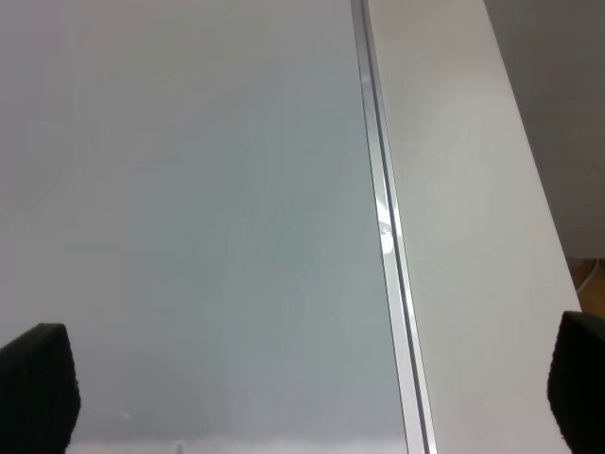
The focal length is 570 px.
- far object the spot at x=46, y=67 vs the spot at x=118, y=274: The spot at x=46, y=67
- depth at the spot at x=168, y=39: 53 centimeters
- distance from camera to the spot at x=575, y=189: 107 centimeters
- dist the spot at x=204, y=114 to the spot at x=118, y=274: 16 centimeters
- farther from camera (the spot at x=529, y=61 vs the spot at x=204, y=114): The spot at x=529, y=61
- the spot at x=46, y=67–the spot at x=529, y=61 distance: 62 centimeters
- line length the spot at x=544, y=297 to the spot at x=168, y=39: 39 centimeters
